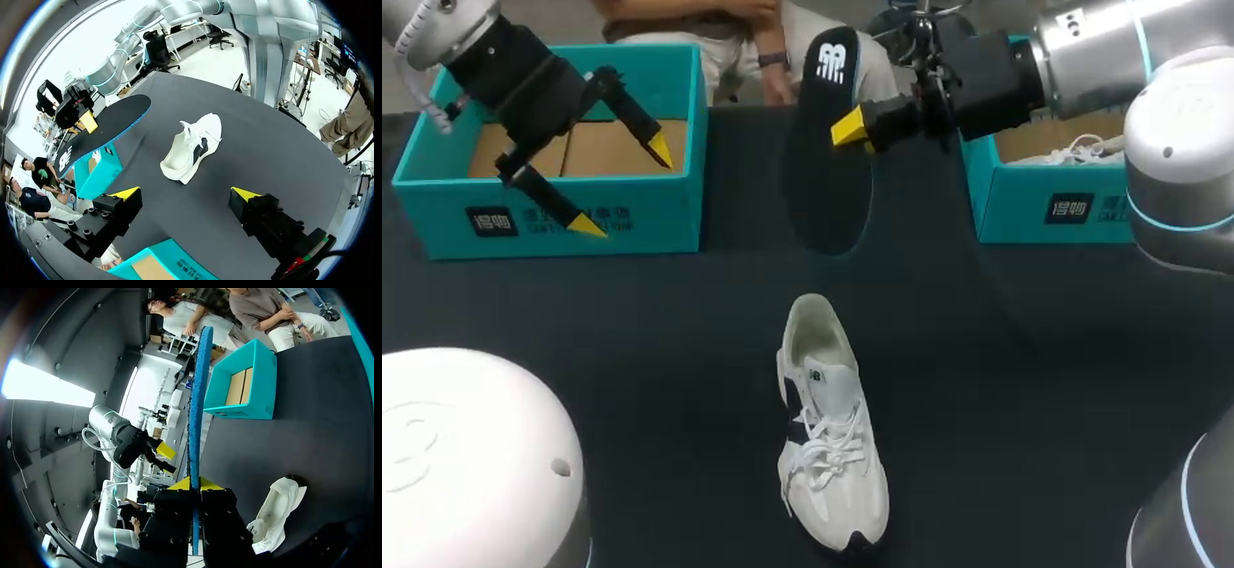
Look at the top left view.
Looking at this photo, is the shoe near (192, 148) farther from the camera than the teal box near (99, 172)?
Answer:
no
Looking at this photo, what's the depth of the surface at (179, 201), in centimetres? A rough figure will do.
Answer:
Looks like 40 cm.
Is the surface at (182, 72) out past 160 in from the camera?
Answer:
no
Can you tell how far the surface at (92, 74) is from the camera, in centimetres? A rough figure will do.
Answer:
About 26 cm.
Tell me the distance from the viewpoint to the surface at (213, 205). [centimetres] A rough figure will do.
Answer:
I'd estimate 35 cm.
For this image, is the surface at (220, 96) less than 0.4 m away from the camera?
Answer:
no
